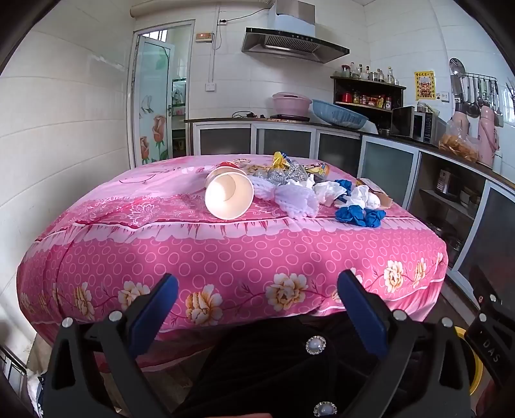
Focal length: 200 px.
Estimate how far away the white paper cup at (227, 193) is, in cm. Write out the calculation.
True size ~ 7.3 cm
Edge pixels: (205, 193), (253, 193)
Apparent size = 253 - 205 = 48 px
Depth = focal length * true size / apparent size = 200 * 7.3 / 48 = 30.4 cm
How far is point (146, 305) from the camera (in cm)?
7.2
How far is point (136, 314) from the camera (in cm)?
6.4
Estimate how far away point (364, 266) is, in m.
0.224
